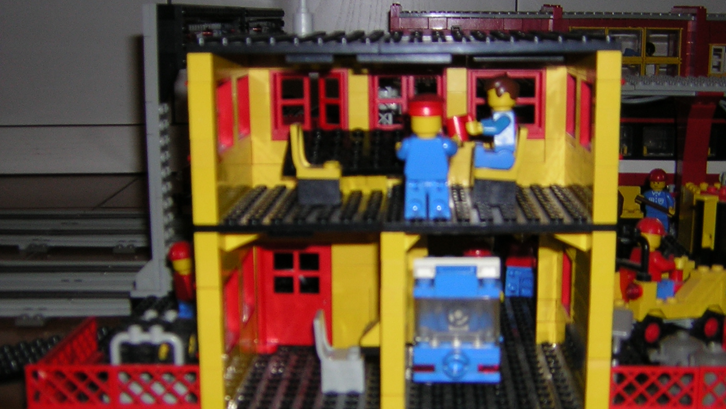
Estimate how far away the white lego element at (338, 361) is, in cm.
39.7
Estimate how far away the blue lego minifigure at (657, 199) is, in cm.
69.0
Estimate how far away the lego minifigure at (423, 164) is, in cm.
36.2
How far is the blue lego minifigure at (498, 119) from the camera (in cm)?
39.6
